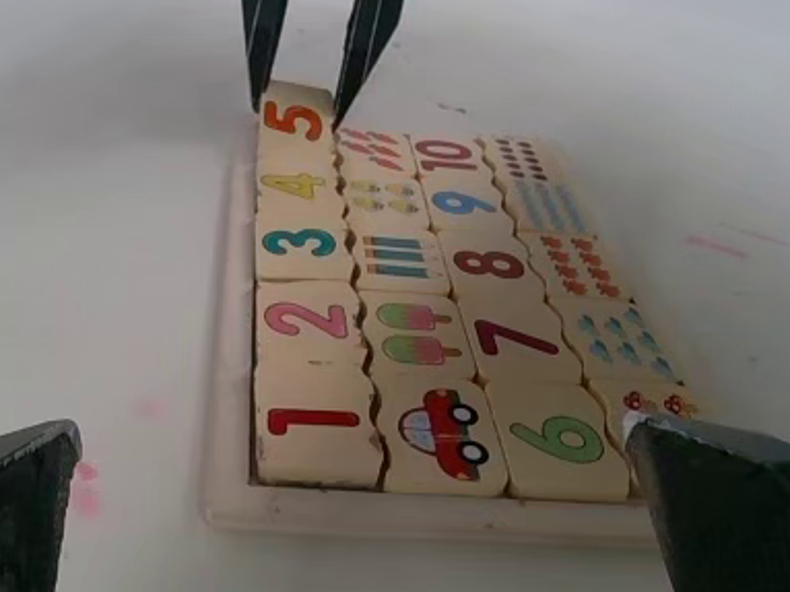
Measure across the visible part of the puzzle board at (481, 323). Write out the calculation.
True size: about 12.4 cm
Opposite edges: (221, 303), (667, 338)
Apparent size = sqrt((667 - 221)^2 + (338 - 303)^2) = 447 px
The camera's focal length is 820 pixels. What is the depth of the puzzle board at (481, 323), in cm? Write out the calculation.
Distance from the camera = focal length * true size / apparent size = 820 * 12.4 / 447 = 22.7 cm
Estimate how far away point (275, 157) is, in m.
0.285
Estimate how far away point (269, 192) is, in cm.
26.5
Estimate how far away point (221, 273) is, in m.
0.233
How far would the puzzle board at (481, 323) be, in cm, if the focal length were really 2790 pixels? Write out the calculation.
Distance from the camera = focal length * true size / apparent size = 2790 * 12.4 / 447 = 77.4 cm
